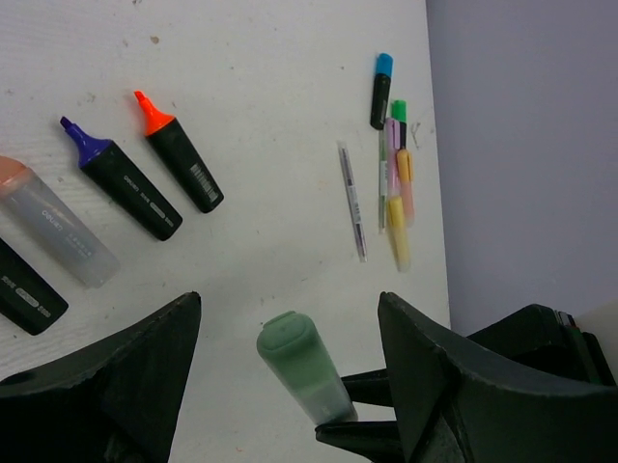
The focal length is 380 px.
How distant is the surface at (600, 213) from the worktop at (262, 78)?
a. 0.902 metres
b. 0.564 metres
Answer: b. 0.564 metres
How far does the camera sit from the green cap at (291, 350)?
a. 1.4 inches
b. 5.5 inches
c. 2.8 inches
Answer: b. 5.5 inches
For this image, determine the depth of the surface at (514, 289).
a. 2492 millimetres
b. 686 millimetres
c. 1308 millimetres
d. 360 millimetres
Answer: b. 686 millimetres
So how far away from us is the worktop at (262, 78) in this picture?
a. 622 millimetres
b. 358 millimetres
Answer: b. 358 millimetres
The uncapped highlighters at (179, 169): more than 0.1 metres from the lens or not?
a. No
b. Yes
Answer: b. Yes
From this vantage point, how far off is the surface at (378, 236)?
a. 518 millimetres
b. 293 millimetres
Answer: a. 518 millimetres
